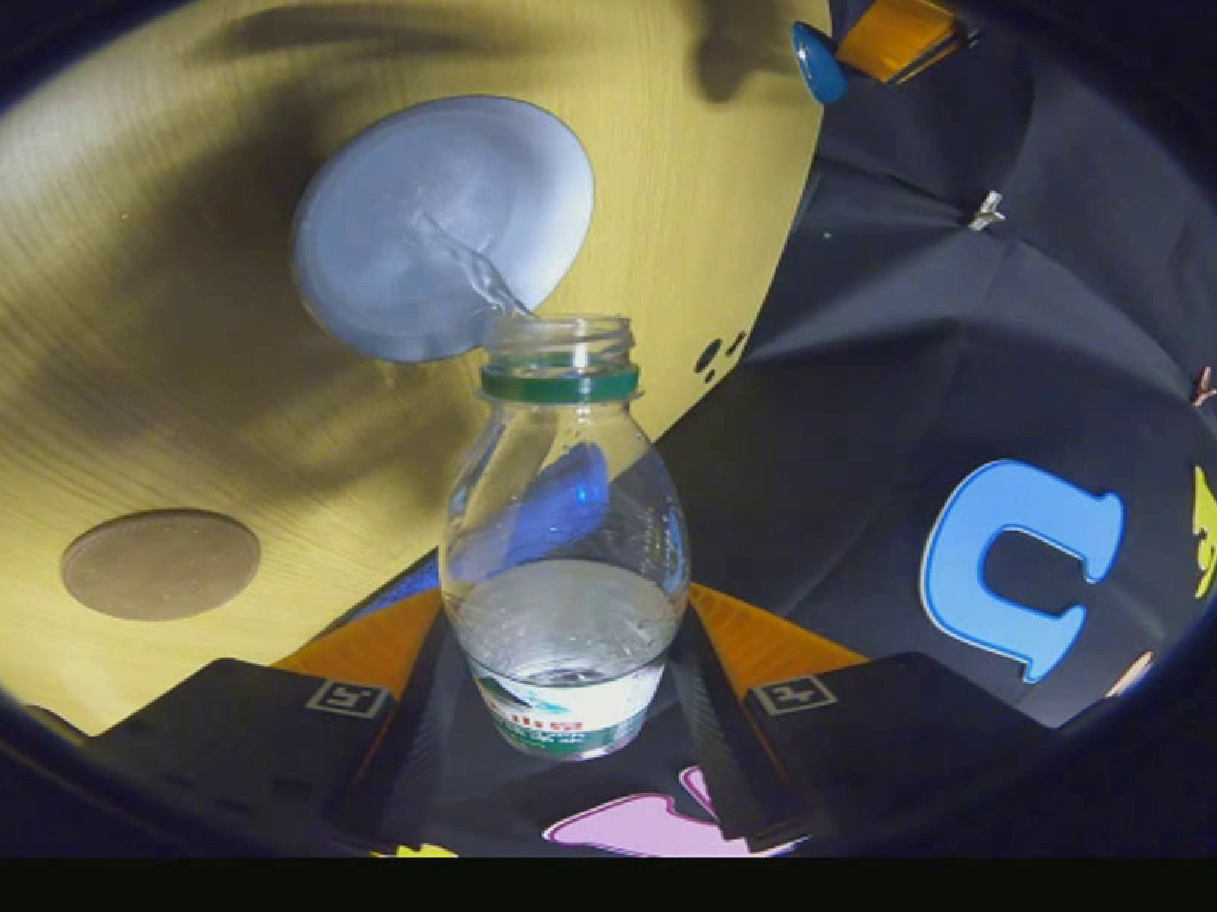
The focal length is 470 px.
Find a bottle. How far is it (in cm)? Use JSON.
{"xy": [565, 538], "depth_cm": 9.3}
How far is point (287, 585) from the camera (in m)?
0.210
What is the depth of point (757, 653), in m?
0.090
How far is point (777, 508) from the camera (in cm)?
47.6
